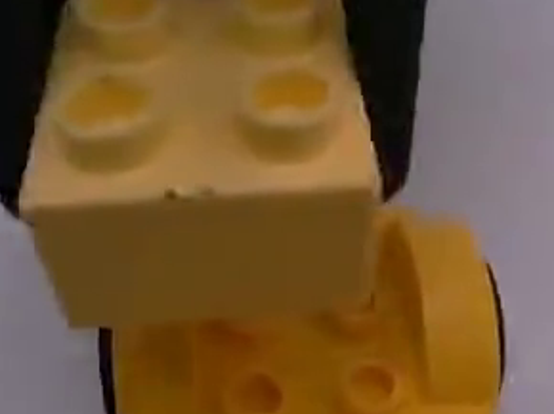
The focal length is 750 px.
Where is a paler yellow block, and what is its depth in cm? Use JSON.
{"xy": [205, 184], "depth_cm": 6.9}
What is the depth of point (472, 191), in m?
0.170
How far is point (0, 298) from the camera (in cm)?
14.7
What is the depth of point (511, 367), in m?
0.138
